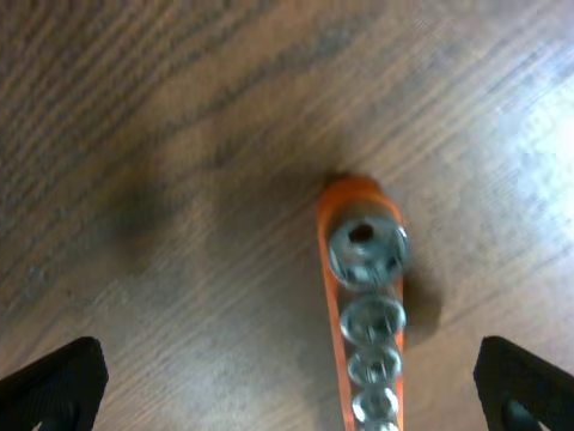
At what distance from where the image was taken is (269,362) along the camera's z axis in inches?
4.57

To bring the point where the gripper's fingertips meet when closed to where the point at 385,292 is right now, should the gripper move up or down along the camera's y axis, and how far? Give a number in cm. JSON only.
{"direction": "up", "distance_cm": 1.8}

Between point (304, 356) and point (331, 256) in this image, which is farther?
point (304, 356)

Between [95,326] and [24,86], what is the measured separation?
67 millimetres

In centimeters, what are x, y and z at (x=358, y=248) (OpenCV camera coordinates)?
(1.5, 0.7, 8.0)

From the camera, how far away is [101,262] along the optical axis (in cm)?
10.3

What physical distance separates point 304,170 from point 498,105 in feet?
0.145

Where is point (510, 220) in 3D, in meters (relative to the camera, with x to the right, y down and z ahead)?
(0.055, 0.001, 0.095)

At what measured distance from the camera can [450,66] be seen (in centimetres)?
8.1

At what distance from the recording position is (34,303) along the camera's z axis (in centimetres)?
10.9

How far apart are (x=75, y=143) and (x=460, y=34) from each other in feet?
0.286

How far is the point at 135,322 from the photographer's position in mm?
111

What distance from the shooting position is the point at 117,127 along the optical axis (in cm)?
8.7

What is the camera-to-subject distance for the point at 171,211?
96 millimetres

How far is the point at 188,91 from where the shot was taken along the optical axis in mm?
84

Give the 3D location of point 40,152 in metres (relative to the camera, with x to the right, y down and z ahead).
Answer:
(-0.058, -0.015, 0.090)

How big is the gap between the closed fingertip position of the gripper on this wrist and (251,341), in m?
0.020

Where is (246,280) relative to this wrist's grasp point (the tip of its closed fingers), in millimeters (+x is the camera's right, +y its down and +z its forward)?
(-10, -17, 9)

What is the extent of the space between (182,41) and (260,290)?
6.3 centimetres

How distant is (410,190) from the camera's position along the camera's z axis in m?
0.092

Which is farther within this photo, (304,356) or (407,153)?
(304,356)

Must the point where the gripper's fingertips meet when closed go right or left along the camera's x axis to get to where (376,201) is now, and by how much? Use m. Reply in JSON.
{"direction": "right", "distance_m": 0.020}

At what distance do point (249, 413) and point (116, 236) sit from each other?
0.236 ft

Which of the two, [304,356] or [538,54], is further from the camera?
[304,356]

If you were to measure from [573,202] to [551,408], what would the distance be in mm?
49
